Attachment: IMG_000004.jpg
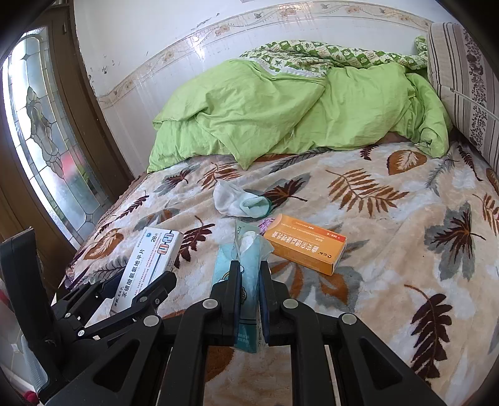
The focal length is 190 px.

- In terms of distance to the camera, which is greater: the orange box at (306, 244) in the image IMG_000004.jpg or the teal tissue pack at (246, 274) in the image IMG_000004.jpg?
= orange box
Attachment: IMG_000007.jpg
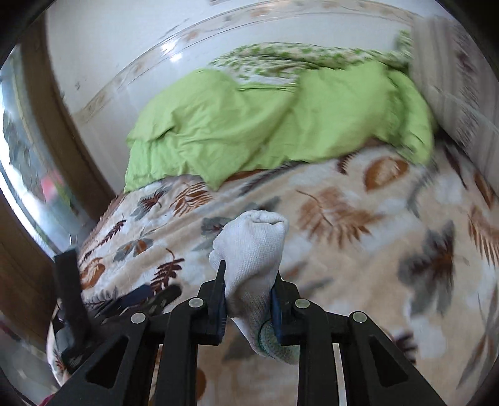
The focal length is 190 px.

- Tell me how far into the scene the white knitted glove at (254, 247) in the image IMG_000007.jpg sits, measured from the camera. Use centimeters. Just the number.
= 9.7
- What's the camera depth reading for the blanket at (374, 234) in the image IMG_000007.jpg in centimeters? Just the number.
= 24.3
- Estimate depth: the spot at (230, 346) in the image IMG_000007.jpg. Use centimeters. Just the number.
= 19.6
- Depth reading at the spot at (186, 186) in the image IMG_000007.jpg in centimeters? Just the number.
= 53.5
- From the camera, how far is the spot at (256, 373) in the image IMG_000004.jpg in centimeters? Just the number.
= 13.6
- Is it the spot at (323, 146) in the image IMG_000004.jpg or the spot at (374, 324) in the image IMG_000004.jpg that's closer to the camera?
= spot at (374, 324) in the image IMG_000004.jpg
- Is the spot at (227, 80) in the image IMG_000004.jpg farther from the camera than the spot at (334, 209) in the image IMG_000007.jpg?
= yep
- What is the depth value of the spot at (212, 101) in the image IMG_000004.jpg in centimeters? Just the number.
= 48.3
